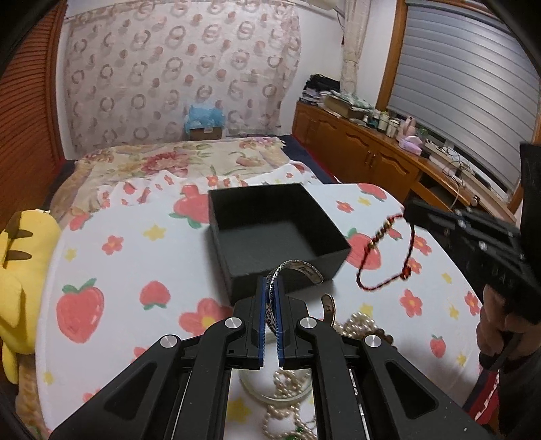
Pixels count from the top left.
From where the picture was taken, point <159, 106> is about 5 ft away.
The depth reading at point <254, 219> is 1 ft.
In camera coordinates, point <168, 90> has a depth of 5 ft.
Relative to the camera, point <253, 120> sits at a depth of 6 ft.
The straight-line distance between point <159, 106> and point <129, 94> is 1 ft.
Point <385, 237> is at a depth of 1 ft.
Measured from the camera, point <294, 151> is 4 ft away.
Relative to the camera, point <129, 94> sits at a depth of 4 ft.
